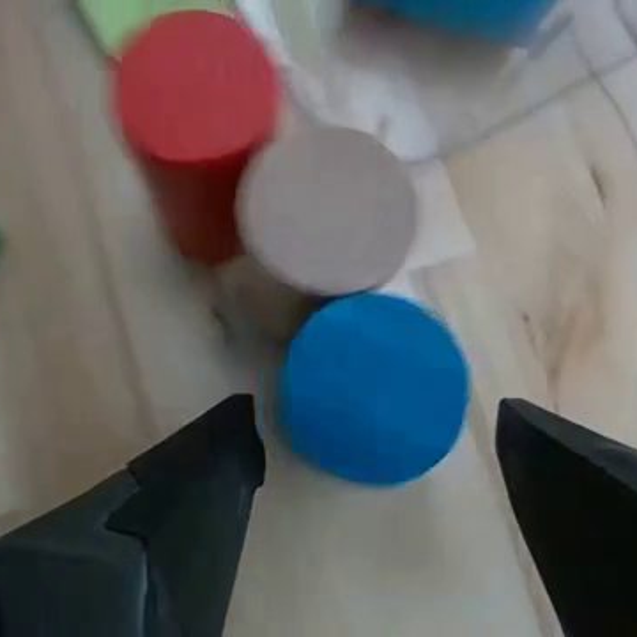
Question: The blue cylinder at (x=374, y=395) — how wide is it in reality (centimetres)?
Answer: about 3.0 cm

